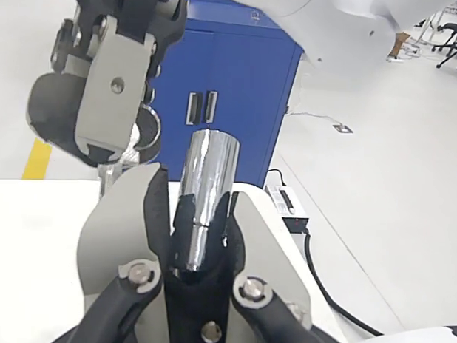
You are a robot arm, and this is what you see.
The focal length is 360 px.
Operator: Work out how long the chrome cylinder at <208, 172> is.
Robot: 50 millimetres
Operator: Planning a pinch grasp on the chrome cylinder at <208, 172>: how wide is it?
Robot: 18 millimetres
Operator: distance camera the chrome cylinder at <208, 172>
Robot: 122 millimetres
